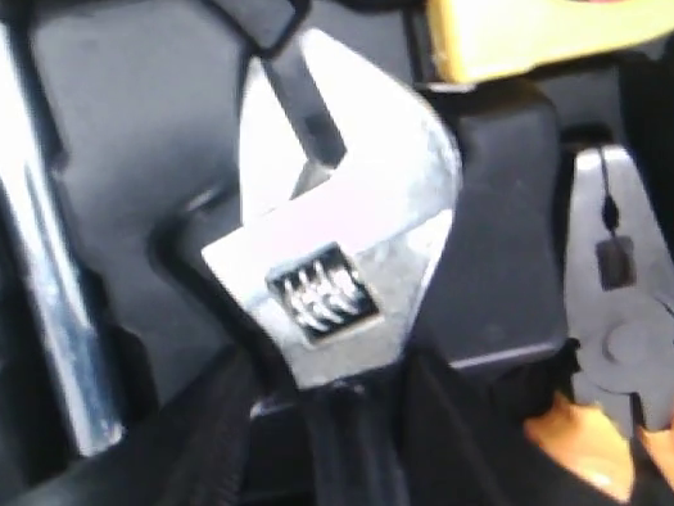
Input: Can you see whether the point at (x=363, y=244) or the point at (x=91, y=464) is farther from the camera?
Output: the point at (x=363, y=244)
Input: Could you estimate how far the point at (x=281, y=337) is from the camera? Give it in centimeters.
Output: about 12.4 cm
Input: Please determine how far apart the point at (x=91, y=464) and the point at (x=281, y=337) are. Give it in centimeters.
Output: about 5.3 cm
